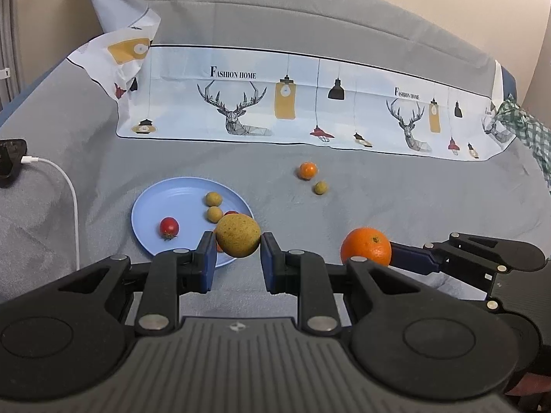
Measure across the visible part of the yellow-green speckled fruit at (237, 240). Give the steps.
Real size ≈ 2.4 cm
Edge pixels: (237, 213), (237, 257)
Size in the image = 257 - 213 = 44 px
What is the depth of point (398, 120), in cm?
85.9
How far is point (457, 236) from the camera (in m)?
0.16
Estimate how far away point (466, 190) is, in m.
0.68
